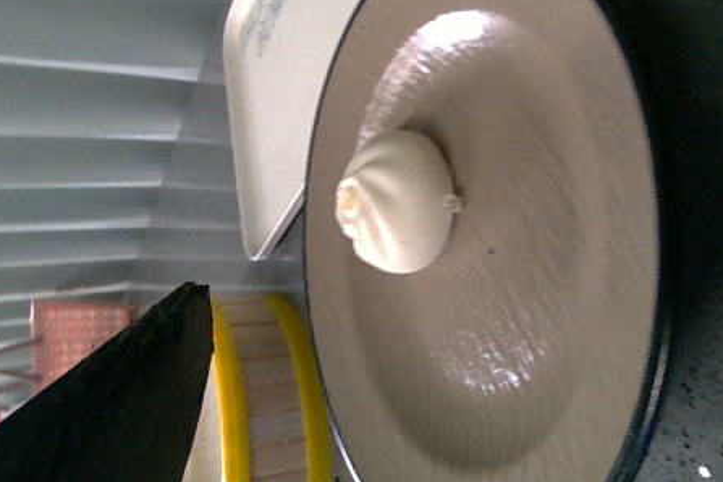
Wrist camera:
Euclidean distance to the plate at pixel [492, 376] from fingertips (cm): 15.1
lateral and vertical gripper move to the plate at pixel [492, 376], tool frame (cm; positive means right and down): [2.4, 11.9]
